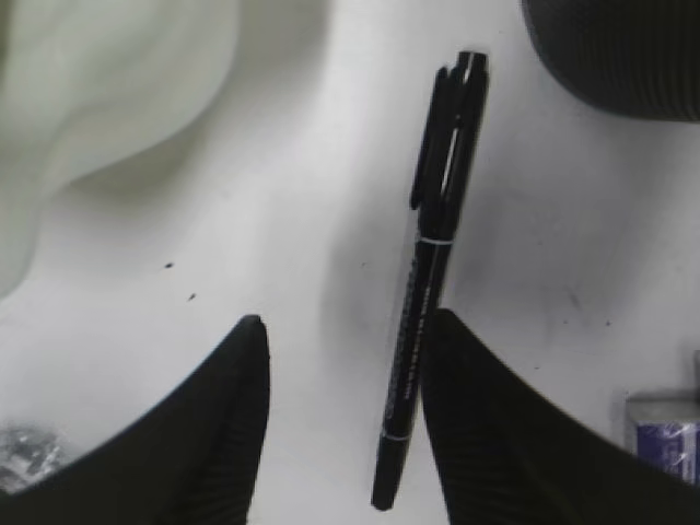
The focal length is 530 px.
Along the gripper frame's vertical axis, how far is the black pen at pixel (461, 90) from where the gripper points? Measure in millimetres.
For the arm to point straight at the black pen at pixel (461, 90), its up/down shift in the tool frame is 50mm up.
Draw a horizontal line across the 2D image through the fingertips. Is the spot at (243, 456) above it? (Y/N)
N.
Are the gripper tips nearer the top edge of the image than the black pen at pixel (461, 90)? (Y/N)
N.
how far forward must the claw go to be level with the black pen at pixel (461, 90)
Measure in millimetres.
To be level with the black pen at pixel (461, 90), the gripper must still advance 49mm.
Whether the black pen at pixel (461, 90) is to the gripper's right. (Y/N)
Y.
